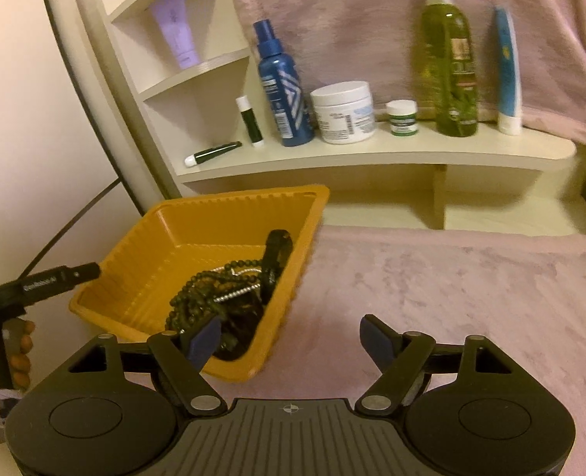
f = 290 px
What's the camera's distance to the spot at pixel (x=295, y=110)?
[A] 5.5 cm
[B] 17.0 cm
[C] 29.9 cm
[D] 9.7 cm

[C]

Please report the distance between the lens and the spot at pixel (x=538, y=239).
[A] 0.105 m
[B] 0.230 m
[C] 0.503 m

[B]

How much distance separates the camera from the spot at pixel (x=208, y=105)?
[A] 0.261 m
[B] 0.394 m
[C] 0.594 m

[B]

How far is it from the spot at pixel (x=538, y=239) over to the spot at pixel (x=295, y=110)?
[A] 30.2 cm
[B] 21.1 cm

[A]

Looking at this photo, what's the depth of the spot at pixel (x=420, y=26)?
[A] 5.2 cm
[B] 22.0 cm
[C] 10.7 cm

[B]

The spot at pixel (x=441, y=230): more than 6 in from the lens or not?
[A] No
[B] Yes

[B]

